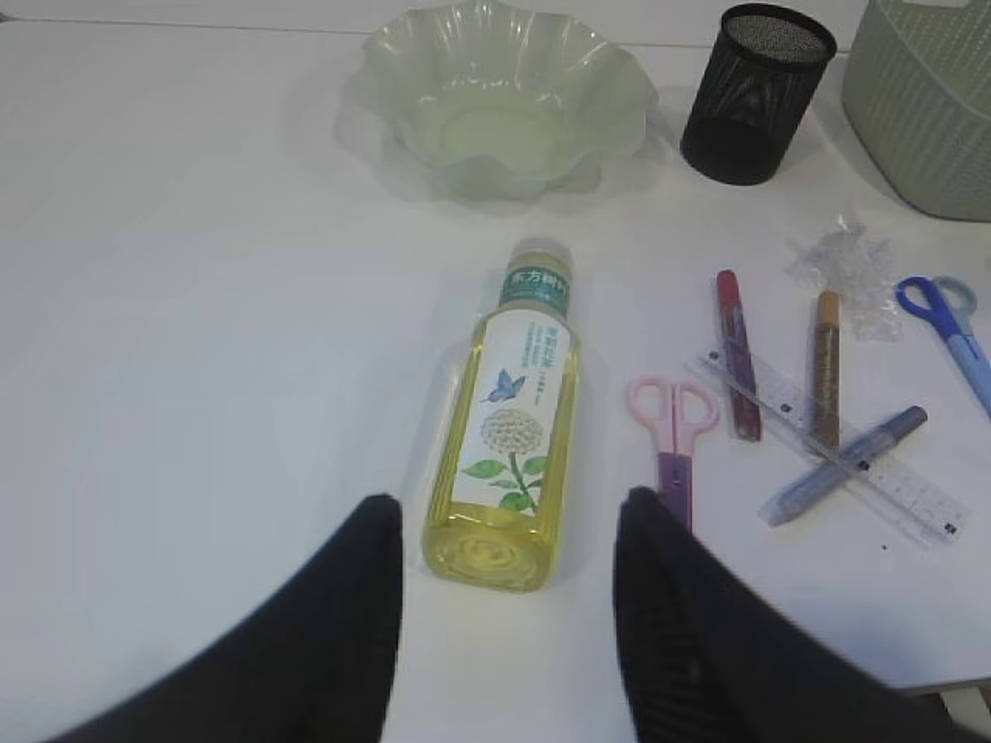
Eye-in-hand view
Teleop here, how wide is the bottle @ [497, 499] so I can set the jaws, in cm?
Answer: roughly 5.6 centimeters
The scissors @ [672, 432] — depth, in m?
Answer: roughly 0.432 meters
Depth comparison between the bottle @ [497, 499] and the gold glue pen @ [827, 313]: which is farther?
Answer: the gold glue pen
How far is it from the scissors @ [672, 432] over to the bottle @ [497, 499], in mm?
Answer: roughly 147 millimeters
